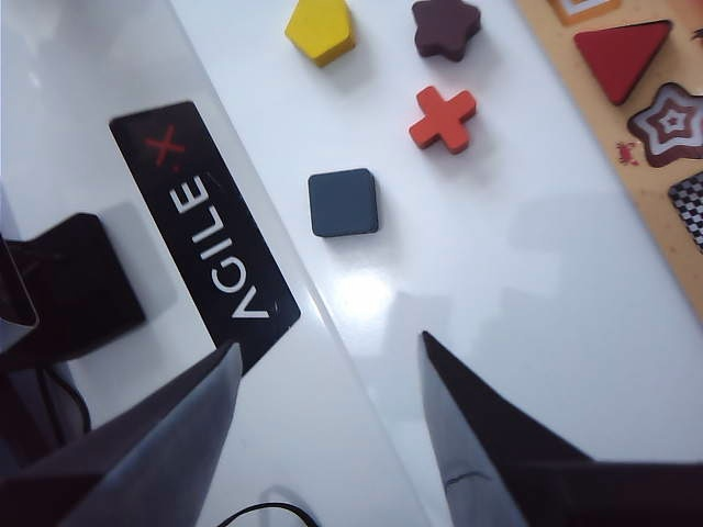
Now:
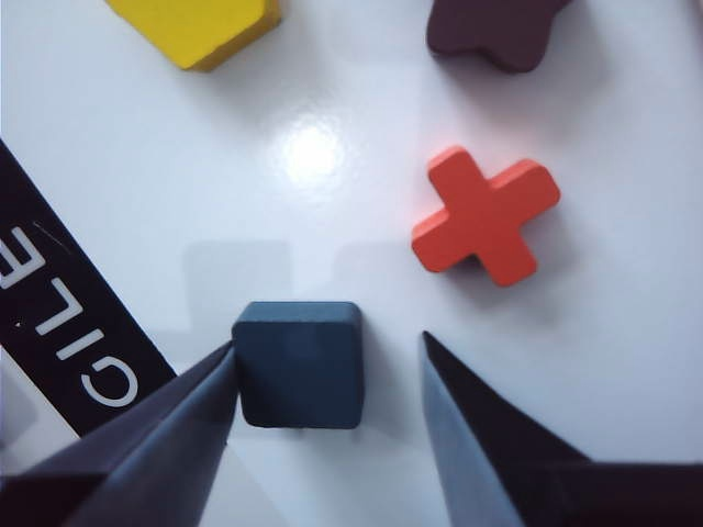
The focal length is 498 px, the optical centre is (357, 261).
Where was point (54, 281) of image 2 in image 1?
[210, 208]
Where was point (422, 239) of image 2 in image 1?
[413, 127]
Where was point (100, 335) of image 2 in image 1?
[230, 242]
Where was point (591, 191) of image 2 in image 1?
[497, 113]
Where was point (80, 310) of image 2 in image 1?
[222, 226]
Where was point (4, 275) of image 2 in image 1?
[183, 204]
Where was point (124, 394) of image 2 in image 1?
[236, 283]
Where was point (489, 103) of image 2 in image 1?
[446, 75]
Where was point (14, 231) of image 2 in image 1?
[195, 177]
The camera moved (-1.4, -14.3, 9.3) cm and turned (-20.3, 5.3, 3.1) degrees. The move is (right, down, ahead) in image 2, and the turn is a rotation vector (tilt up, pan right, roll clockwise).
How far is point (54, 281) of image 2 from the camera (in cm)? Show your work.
Same point in image 1: (210, 208)
Lens distortion: small
Without the rotation = (210, 208) rotated by (20.3, -5.3, -3.1) degrees = (130, 20)
Disparity in y = 20 − 281 = -261 px
Pixels from centre = 20 − 261 = -241 px
Depth = (focal length × move down − pixels from centre × move ahead) / disparity = (498 × (-14.3) − (-241) × 9.3) / (-261) = (-7121.4 − (-2241.3)) / (-261) = -4880.1 / (-261) = 18.7 cm
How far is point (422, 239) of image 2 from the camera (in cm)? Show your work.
Same point in image 1: (413, 127)
Lens distortion: small
Without the rotation = (413, 127) rotated by (20.3, -5.3, -3.1) degrees = (358, -93)
Disparity in y = -93 − 239 = -332 px
Pixels from centre = -93 − 261 = -354 px
Depth = (focal length × move down − pixels from centre × move ahead) / disparity = (498 × (-14.3) − (-354) × 9.3) / (-332) = (-7121.4 − (-3292.2)) / (-332) = -3829.2 / (-332) = 11.5 cm
